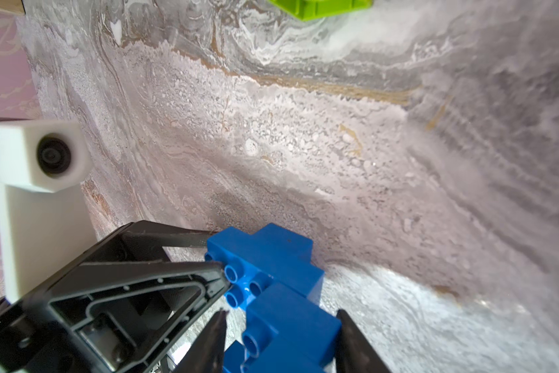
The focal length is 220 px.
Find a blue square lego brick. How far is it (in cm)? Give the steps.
Position in the image: (281, 315)
Edges: (246, 316), (338, 332)
Size in pixels = √((338 - 246)² + (332 - 316)²) = 93 px
Physical size ≈ 3.5 cm
Depth = focal length · physical size / size in pixels = 220 · 3.5 / 93 = 8.3 cm
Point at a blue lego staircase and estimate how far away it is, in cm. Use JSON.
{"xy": [273, 367], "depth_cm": 6.8}
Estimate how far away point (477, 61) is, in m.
0.074
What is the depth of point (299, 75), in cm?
11.2
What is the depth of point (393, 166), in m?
0.097
